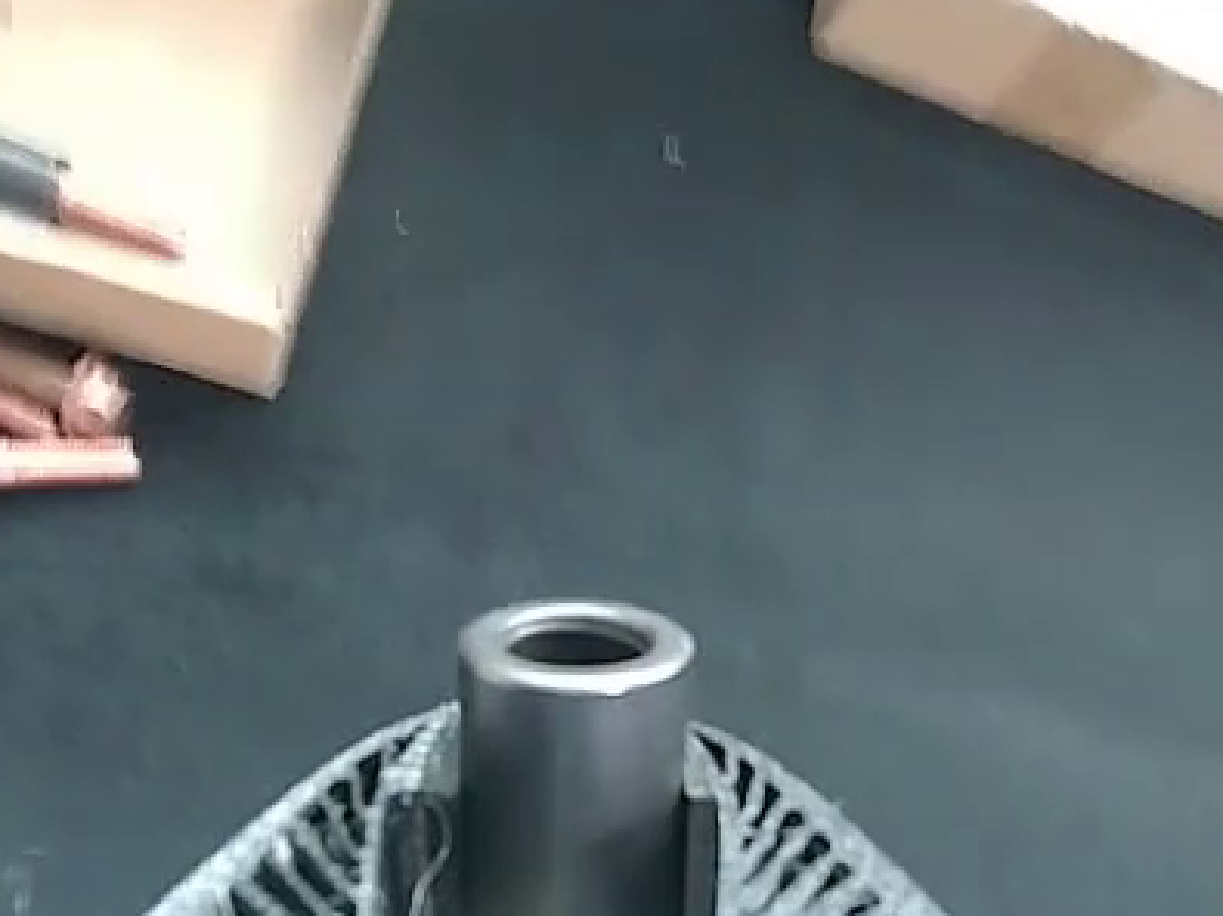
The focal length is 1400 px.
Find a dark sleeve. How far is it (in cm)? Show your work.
Location: (574, 849)
Endpoints: (456, 836), (688, 843)
Size in pixels = sqrt((688 - 456)^2 + (843 - 836)^2) = 232 px
Actual size ≈ 2.0 cm
Distance from the camera = focal length * actual size / size in pixels = 1400 * 2.0 / 232 = 12.1 cm
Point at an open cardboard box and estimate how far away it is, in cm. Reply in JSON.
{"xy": [283, 156], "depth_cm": 38.3}
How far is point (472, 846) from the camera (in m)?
0.122
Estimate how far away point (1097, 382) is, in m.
0.440
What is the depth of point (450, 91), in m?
0.410
